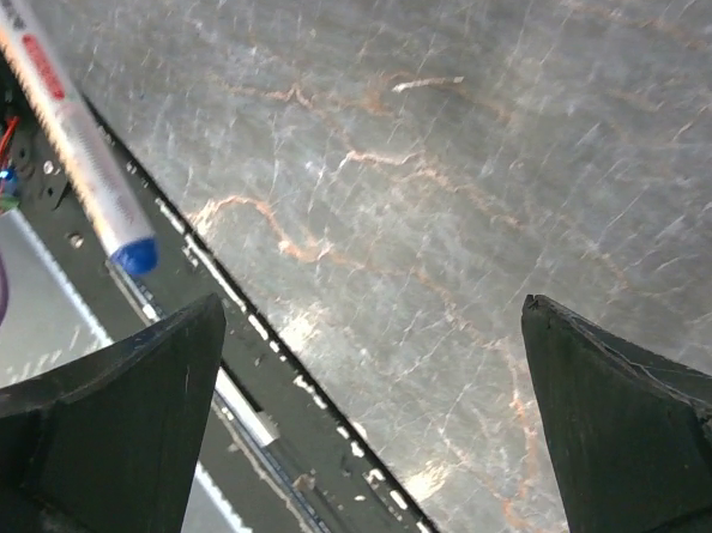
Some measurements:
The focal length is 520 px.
The white pen at (65,116) sideways from the fingers: how far?
Answer:
Left by 7.7 centimetres.
In which direction and by how much should the end effector translate sideways to align with the blue cap at (136,256)?
Answer:
Left by 5.9 centimetres.
How far ahead of the fingertips, in the direction they point, is the white pen at (65,116)?
Answer:
Around 2.5 centimetres.
